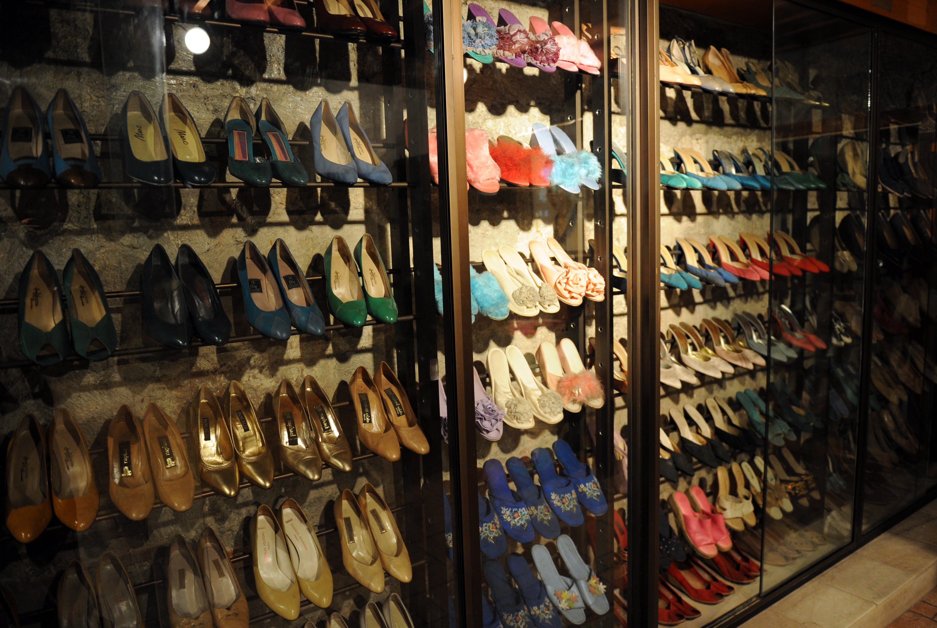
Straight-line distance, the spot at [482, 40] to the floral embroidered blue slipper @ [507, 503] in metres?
Approximately 0.99 m
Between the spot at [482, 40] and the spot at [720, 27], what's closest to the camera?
The spot at [482, 40]
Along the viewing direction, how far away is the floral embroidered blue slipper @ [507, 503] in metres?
Approximately 1.58 m
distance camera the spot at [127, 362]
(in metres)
Approximately 1.07 m
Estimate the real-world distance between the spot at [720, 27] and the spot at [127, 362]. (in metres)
Approximately 1.97 m
